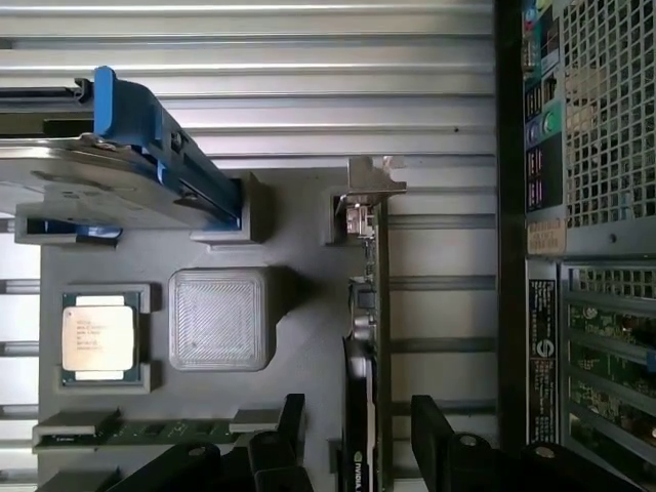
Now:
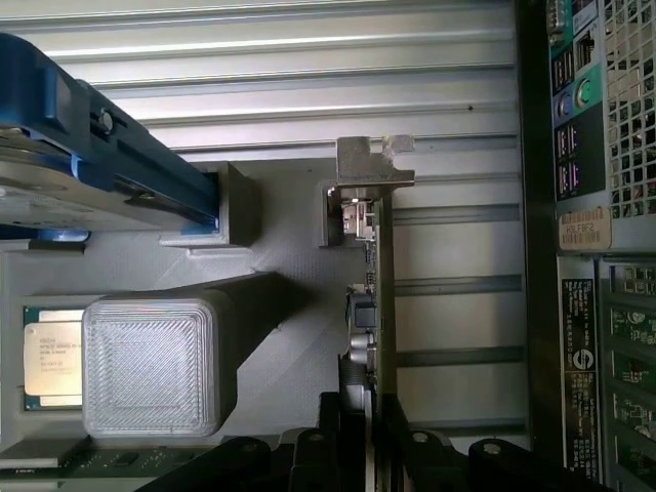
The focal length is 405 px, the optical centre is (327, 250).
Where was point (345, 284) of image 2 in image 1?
[347, 277]
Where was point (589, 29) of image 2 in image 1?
[553, 71]
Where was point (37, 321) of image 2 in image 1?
[74, 305]
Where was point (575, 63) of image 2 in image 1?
[543, 97]
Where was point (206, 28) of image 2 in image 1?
[228, 51]
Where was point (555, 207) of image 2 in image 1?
[524, 217]
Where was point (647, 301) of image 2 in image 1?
[598, 299]
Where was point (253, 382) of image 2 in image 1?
hidden
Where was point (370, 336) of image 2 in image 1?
[370, 316]
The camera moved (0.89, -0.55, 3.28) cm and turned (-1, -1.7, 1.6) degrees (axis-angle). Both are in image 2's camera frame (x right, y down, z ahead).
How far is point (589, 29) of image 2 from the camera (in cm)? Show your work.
Same point in image 1: (553, 71)
Lens distortion: small
Without the rotation = (553, 71) rotated by (1, 1.7, -1.6) degrees = (566, 53)
Disparity in y = 53 - 29 = 24 px
Pixels from centre = 53 - 250 = -197 px
Depth = (focal length * move down - pixels from centre * move ahead) / disparity = (405 * (-0.55) - (-197) * 3.28) / 24 = (-222.75 - (-646.16)) / 24 = 423.41 / 24 = 17.6 cm
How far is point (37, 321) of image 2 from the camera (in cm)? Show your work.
Same point in image 1: (74, 305)
Lens distortion: small
Without the rotation = (74, 305) rotated by (1, 1.7, -1.6) degrees = (92, 304)
Disparity in x = 92 - 37 = 55 px
Pixels from centre = 92 - 327 = -235 px
Depth = (focal length * move right - pixels from centre * move ahead) / disparity = (405 * 0.89 - (-235) * 3.28) / 55 = (360.45 - (-770.8)) / 55 = 1131.25 / 55 = 20.6 cm
